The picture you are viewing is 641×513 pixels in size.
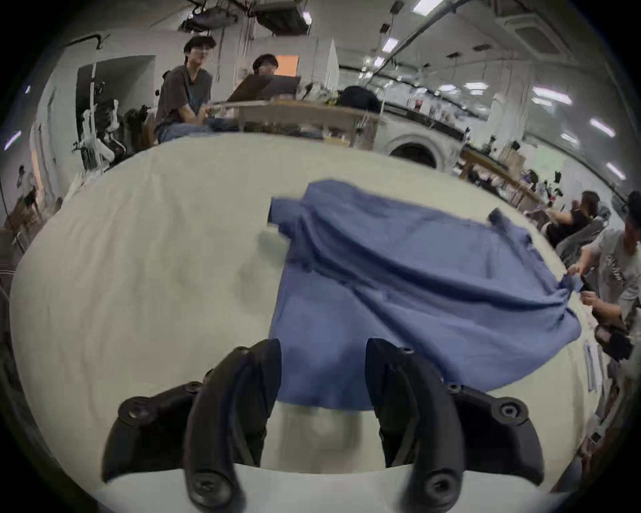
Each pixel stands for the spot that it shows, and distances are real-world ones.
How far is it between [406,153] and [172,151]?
3.980 ft

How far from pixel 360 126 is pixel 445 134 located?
1.774ft

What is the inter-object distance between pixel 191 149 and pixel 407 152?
1144 mm

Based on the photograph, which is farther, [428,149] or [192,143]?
[428,149]

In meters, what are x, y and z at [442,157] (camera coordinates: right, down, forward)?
(0.782, -0.639, 0.948)

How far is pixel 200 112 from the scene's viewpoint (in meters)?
0.93

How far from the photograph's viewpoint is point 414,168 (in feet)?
2.16

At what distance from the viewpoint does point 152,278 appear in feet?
0.47

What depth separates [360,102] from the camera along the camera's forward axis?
0.81 metres

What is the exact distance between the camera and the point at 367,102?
81.5 cm

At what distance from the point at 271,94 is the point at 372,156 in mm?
881

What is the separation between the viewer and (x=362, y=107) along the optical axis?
83.4 centimetres

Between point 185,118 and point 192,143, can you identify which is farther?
point 185,118

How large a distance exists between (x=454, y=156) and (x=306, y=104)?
0.96 m

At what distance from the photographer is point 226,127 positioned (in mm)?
1013

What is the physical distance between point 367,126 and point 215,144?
865mm

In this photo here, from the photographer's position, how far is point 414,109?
2.585 feet

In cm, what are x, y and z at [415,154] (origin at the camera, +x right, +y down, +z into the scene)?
(60.2, -64.9, 99.4)

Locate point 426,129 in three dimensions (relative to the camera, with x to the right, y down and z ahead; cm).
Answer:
(62.6, -75.7, 84.4)

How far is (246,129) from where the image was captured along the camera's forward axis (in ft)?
3.65
